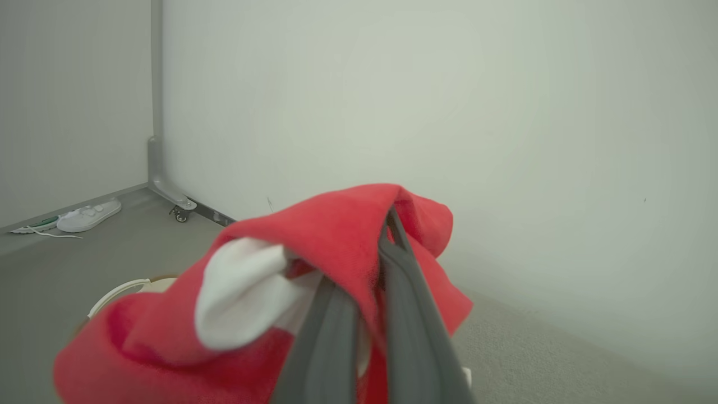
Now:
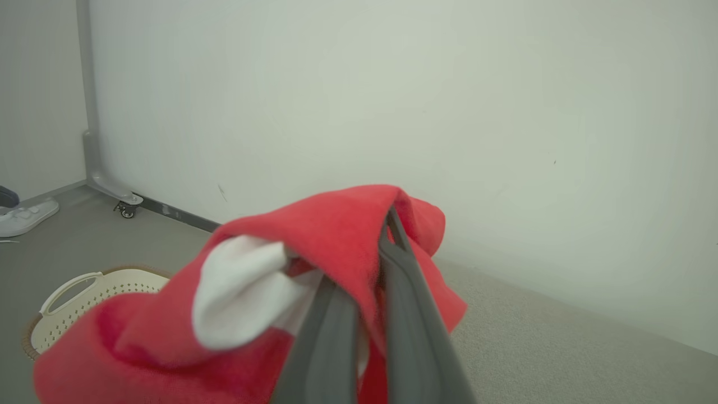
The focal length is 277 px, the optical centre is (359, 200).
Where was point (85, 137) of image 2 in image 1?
[150, 142]
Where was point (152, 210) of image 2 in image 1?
[204, 216]
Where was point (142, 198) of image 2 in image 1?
[196, 204]
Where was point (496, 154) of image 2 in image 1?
[574, 184]
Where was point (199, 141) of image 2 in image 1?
[252, 153]
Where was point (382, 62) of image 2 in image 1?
[446, 78]
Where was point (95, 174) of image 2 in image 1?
[156, 178]
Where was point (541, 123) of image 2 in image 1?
[633, 151]
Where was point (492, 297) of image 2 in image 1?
[569, 358]
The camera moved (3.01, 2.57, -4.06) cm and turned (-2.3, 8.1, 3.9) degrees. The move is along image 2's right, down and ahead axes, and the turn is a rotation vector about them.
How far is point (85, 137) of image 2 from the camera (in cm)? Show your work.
Same point in image 1: (150, 142)
Lens distortion: too large to triangulate
Estimated depth ≈ 80.4 cm
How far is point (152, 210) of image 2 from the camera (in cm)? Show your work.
Same point in image 1: (204, 216)
Lens distortion: small
Without the rotation = (204, 216) rotated by (2.3, -8.1, -3.9) degrees = (150, 219)
Disparity in y = 219 − 210 = 9 px, too small to triangulate
Estimated depth ≈ 94.1 cm
